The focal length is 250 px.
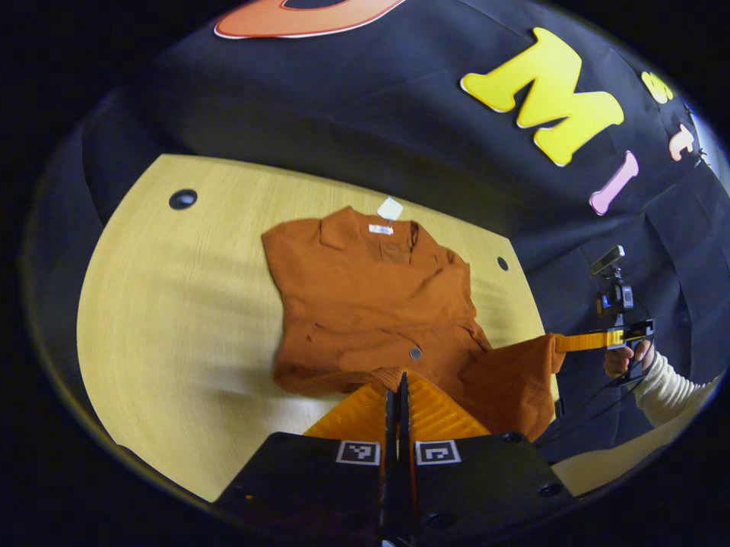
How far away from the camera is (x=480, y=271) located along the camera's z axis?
582mm

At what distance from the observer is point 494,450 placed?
0.05 m

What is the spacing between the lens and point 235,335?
0.28m

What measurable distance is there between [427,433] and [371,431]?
0.88 inches

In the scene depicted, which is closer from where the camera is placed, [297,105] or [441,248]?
[297,105]

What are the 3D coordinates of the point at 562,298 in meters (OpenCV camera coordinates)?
(0.873, 0.123, 0.820)

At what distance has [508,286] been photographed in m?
0.61

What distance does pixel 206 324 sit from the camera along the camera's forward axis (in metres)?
0.27

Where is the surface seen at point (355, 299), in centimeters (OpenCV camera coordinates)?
(-1.5, 4.5, 36.9)

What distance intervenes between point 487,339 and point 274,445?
0.48 meters

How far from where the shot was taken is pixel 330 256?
0.39m

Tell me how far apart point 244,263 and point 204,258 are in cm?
6.8

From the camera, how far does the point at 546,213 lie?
0.56 meters

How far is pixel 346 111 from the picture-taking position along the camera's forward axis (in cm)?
30.1

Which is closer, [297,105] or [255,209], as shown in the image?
[297,105]

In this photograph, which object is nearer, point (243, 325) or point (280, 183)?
point (243, 325)

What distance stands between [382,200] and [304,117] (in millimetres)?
289

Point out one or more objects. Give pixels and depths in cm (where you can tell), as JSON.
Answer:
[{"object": "wooden table", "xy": [166, 304]}, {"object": "rust-orange garment", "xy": [372, 296], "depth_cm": 38.7}]
